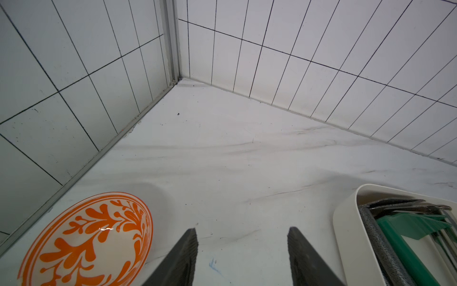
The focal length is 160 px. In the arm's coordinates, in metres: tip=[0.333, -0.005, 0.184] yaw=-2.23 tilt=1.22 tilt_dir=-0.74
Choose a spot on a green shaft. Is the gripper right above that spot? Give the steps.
Green shaft: at (400, 250)
Going straight down, the gripper lands at: (210, 271)
Error right in the image: about 0.270 m
Error up in the image: about 0.021 m
Image right, in the arm's axes = (cos(yaw), sin(yaw)) = (cos(-2.23), sin(-2.23)) = (-0.612, -0.790)
Image up, in the arm's axes = (-sin(yaw), cos(yaw)) = (0.790, -0.612)
Move = error right * image right + error up * image up = 0.270 * (-0.612, -0.790) + 0.021 * (0.790, -0.612) = (-0.149, -0.226) m
Goal = tip + move = (0.333, -0.005) + (-0.149, -0.226) = (0.184, -0.231) m
Distance to move = sqrt((-0.149)^2 + (-0.226)^2) = 0.271 m
Lined up (within 0.02 m)? 0.271 >= 0.02, so no
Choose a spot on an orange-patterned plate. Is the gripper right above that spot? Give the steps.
Orange-patterned plate: at (93, 240)
Going straight down, the gripper lands at: (210, 271)
Error right in the image: about -0.150 m
Error up in the image: about 0.025 m
Image right, in the arm's axes = (cos(yaw), sin(yaw)) = (cos(-2.23), sin(-2.23)) = (-0.612, -0.790)
Image up, in the arm's axes = (-sin(yaw), cos(yaw)) = (0.790, -0.612)
Move = error right * image right + error up * image up = -0.150 * (-0.612, -0.790) + 0.025 * (0.790, -0.612) = (0.112, 0.103) m
Goal = tip + move = (0.333, -0.005) + (0.112, 0.103) = (0.445, 0.098) m
Distance to move = sqrt(0.112^2 + 0.103^2) = 0.152 m
Lined up (within 0.02 m)? 0.152 >= 0.02, so no
